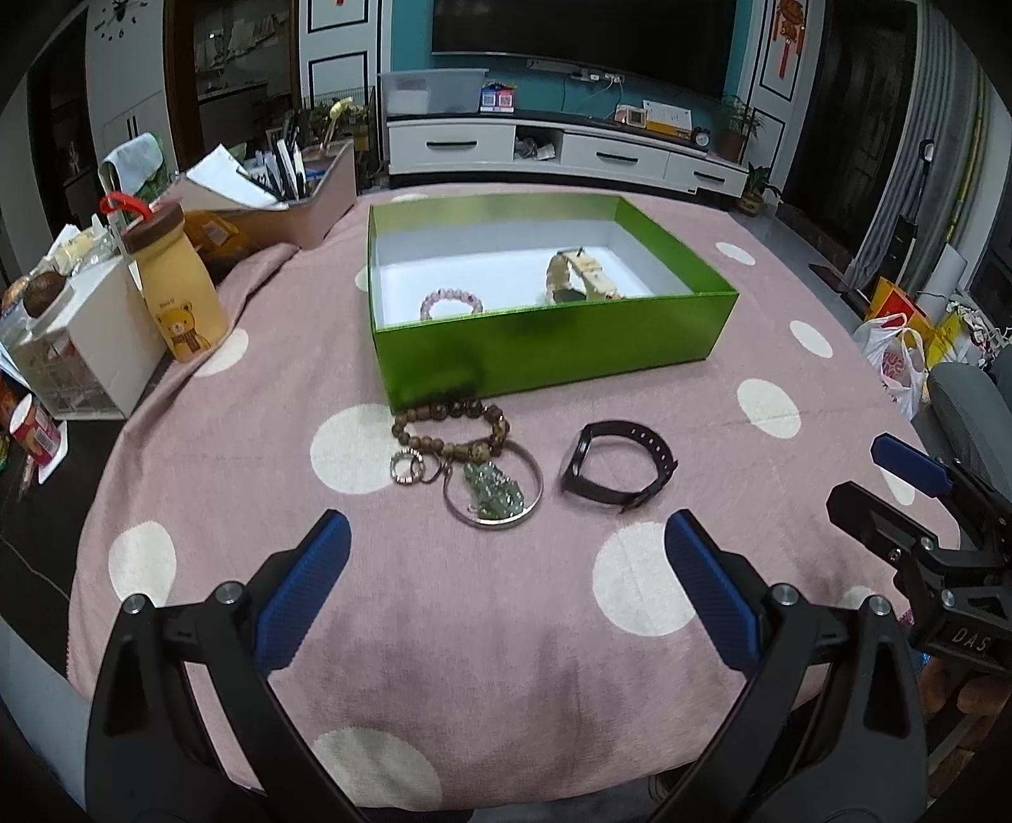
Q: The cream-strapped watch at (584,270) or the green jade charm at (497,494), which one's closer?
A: the green jade charm
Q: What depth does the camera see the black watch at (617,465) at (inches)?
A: 9.5 inches
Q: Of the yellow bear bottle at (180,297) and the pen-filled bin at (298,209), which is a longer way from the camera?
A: the pen-filled bin
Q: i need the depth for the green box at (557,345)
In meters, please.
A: 0.249 meters
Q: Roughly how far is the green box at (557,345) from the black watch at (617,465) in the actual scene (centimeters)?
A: 8.7 centimeters
